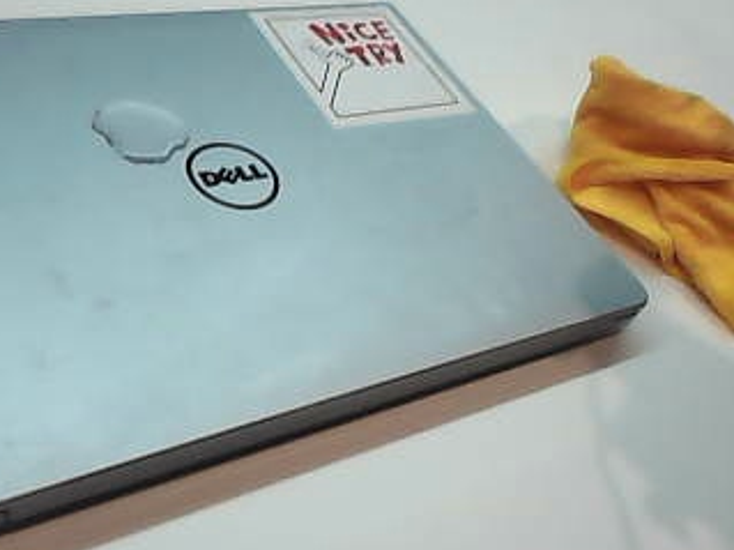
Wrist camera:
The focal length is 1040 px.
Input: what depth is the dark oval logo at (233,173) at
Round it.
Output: About 0.43 meters.
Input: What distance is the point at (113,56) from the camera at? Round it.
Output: Estimated at 0.46 meters.
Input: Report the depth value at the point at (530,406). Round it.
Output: Approximately 0.43 meters.
